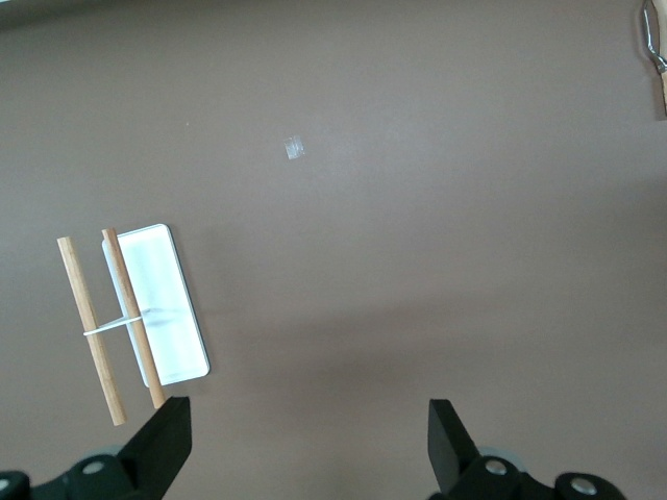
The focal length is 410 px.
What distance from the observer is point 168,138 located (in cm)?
59.5

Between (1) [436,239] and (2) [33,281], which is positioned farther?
(2) [33,281]

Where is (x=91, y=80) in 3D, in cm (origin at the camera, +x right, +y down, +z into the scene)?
(-36.5, -25.9, 59.5)

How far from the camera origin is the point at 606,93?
548 mm

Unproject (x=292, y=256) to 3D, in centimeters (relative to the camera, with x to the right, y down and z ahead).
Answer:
(-6.6, 0.3, 59.8)

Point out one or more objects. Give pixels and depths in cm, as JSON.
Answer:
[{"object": "narrow white tray", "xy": [162, 302], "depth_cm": 61.4}]

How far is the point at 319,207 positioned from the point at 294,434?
0.35 meters

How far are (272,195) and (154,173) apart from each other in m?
0.18

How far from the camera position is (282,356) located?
2.008 ft

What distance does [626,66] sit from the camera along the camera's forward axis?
0.54m

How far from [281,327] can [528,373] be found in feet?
1.22

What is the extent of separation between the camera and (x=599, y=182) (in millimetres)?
558

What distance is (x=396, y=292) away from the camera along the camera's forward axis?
592 mm

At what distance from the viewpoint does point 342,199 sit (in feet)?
1.92

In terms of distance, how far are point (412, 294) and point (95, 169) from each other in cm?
51.1

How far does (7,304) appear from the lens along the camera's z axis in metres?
0.64

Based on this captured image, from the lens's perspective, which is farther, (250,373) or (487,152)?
(250,373)
